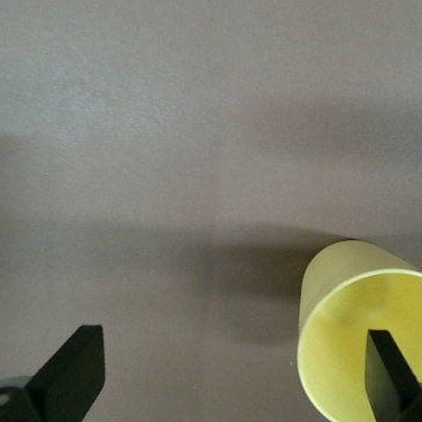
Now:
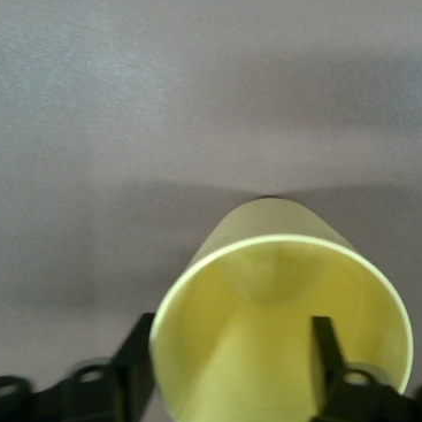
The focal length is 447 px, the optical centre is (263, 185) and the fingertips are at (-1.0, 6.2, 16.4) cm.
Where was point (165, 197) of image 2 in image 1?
[268, 235]
